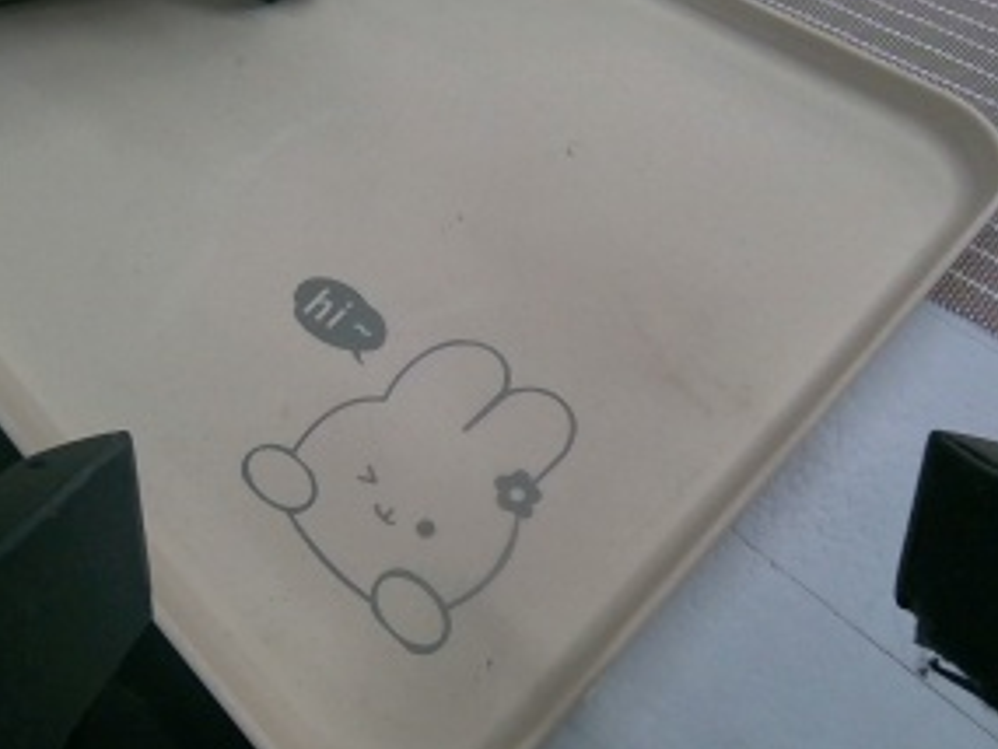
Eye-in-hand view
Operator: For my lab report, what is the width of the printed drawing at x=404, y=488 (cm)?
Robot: around 6.6 cm
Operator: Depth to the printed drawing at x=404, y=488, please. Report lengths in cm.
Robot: around 18.7 cm
